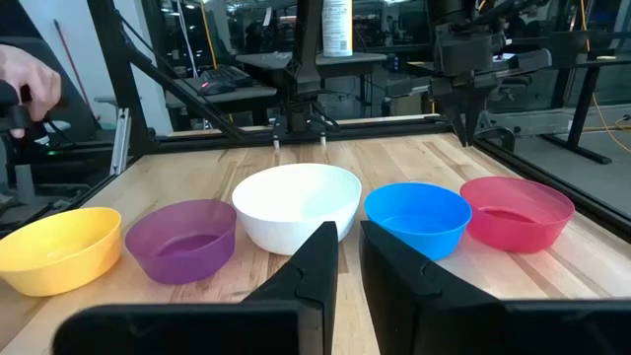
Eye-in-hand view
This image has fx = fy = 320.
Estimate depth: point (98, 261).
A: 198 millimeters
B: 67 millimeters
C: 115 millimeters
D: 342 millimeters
D

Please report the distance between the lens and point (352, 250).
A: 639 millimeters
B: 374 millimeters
B

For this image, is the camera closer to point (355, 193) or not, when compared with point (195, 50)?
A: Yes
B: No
A

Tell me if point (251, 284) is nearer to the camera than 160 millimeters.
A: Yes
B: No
B

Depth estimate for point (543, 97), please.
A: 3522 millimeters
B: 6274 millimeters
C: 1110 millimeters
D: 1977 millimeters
A

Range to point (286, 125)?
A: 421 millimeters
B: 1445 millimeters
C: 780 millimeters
C

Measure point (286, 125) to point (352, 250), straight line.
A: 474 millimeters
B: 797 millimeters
A

